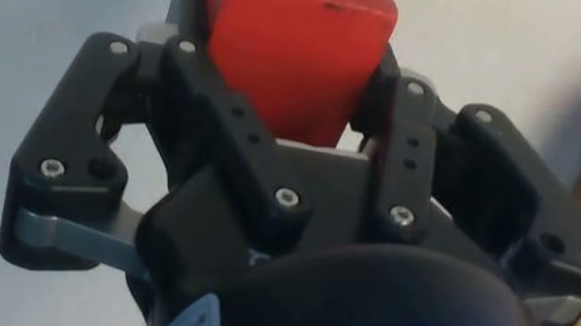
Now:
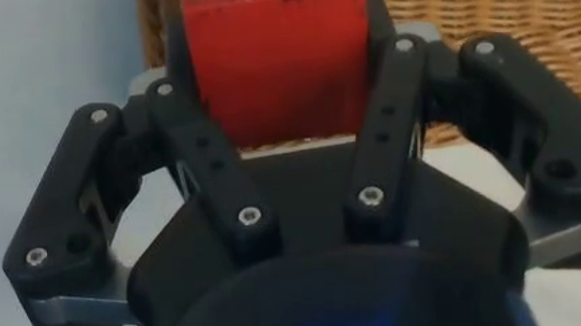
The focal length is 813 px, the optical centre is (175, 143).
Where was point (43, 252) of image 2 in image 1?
moved
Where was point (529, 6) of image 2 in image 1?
out of view
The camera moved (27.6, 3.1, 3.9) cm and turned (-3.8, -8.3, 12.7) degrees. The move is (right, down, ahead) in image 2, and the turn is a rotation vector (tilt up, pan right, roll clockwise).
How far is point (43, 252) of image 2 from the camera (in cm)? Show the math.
In image 1: it moved, so can't triangulate
Estimated depth ≈ 14.8 cm
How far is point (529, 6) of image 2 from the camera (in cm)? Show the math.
In image 1: out of view, so can't triangulate
Estimated depth ≈ 41.0 cm
